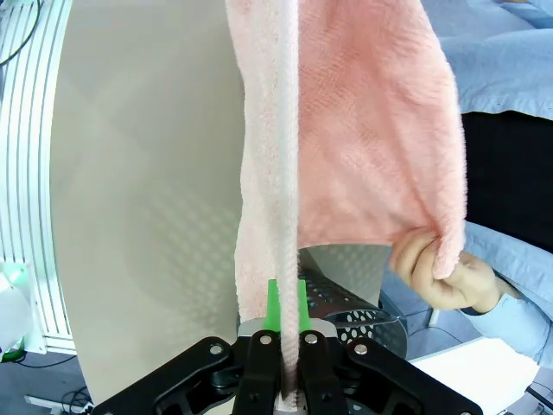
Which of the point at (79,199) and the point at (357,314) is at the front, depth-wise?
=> The point at (357,314).
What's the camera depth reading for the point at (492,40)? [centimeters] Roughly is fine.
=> 33 centimeters.
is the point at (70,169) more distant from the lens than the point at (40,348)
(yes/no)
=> No.
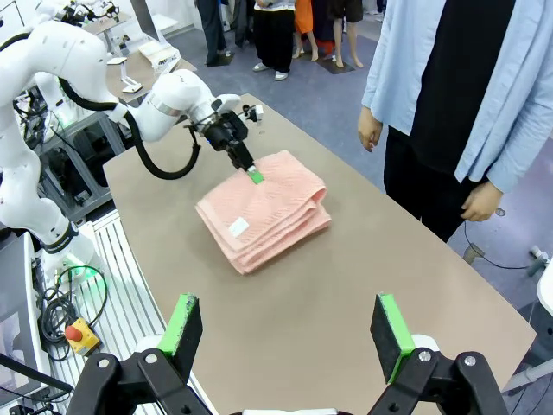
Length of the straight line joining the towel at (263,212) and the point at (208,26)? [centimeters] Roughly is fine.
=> 345 centimeters.
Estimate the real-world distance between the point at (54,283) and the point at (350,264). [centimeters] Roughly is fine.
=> 86 centimeters.
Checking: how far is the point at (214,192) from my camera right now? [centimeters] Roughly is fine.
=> 70 centimeters.
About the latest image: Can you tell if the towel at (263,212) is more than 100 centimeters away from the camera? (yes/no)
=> No.
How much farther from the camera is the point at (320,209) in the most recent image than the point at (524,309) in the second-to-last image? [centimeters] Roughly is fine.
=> 37 centimeters.
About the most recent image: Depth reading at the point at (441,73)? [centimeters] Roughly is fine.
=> 53 centimeters.
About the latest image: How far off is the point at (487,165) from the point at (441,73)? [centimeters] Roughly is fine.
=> 23 centimeters.
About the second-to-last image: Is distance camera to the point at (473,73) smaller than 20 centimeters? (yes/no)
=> No.
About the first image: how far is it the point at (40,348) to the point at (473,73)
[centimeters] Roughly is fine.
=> 106 centimeters.
